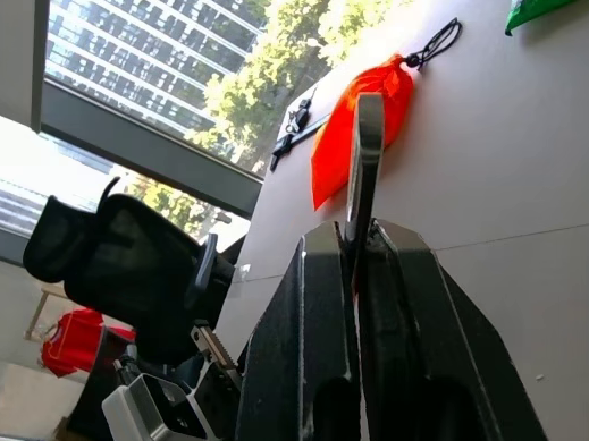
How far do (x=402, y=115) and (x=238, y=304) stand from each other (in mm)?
419

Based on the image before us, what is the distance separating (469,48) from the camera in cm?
45.8

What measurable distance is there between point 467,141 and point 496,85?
57 millimetres

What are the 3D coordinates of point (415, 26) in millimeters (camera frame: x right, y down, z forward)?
(162, -257, 581)

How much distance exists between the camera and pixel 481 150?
38.3 cm

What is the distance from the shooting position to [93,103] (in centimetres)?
130.6

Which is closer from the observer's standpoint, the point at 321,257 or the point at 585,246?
the point at 321,257

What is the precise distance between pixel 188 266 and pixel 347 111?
0.729 m

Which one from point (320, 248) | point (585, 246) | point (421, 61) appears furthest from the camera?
point (421, 61)

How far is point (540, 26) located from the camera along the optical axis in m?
0.378

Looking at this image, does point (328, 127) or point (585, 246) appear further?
point (328, 127)

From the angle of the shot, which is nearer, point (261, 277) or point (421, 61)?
point (421, 61)

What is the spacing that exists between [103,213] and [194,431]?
0.948 metres

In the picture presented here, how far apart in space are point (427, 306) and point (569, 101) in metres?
0.332

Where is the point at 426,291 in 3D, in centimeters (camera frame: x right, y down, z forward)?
(2.0, 1.1, 6.8)

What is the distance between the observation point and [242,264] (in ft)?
2.694

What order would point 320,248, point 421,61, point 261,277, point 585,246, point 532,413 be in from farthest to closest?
point 261,277
point 421,61
point 585,246
point 320,248
point 532,413

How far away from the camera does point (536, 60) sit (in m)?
0.367

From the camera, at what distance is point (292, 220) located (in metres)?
0.705

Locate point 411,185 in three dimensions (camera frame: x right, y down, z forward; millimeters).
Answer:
(121, -35, 455)

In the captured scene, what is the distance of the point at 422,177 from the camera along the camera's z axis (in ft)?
1.452

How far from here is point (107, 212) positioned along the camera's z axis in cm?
112.0

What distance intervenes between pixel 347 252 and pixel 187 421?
243 mm
